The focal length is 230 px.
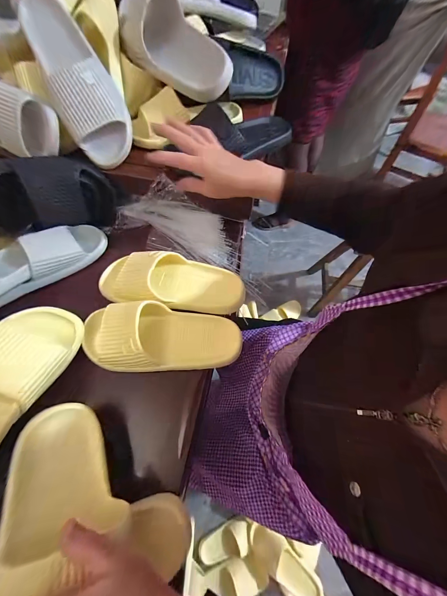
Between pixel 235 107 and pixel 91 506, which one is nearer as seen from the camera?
pixel 91 506

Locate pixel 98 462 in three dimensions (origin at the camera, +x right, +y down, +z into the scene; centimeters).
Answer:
(-14.7, 19.5, 28.1)

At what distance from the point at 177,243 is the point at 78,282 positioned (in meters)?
0.195

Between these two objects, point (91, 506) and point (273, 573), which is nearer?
point (91, 506)

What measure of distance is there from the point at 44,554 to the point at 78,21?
73.0 centimetres

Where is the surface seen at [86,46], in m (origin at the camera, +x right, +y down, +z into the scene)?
(-0.235, -0.437, 0.406)

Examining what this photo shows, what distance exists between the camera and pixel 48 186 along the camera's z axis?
1.333 feet

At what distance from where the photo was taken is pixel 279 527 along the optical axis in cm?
41.6

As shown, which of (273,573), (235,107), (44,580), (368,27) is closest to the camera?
(44,580)

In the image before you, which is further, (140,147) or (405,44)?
(405,44)

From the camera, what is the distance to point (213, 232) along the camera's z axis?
46.0 cm

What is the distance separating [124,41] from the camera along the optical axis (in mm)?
453

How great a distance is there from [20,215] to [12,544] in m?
0.433

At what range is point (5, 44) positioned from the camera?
0.443 metres

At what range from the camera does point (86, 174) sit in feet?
1.404

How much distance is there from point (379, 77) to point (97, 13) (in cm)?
124.3

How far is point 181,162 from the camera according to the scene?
344 mm

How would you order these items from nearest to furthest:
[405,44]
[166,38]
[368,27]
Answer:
1. [166,38]
2. [368,27]
3. [405,44]

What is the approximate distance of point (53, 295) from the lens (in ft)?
1.393

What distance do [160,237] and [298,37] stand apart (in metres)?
0.911

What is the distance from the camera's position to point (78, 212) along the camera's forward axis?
44.8cm

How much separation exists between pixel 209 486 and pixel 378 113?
1.809 metres

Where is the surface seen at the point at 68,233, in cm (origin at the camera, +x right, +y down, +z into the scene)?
(-29.1, -12.3, 44.9)
